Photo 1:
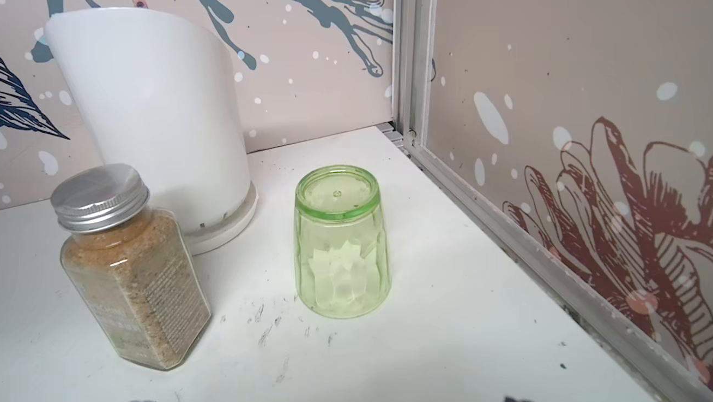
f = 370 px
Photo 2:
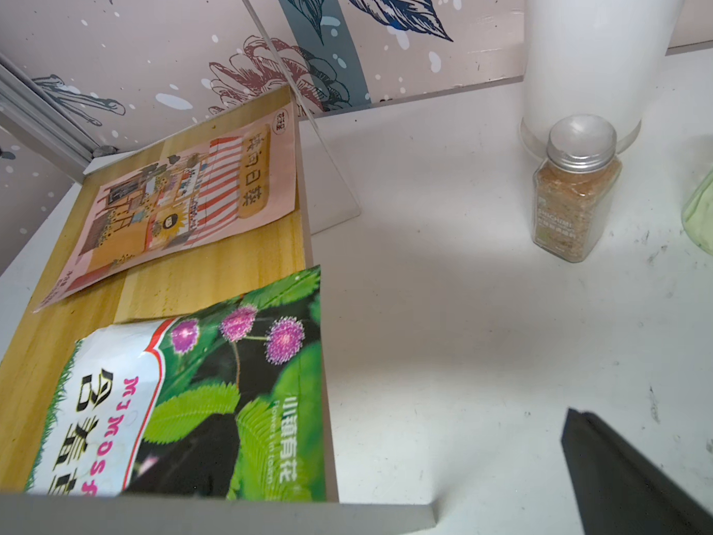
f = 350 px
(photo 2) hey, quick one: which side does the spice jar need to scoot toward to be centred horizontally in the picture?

Left.

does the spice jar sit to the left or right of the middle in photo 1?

Left.

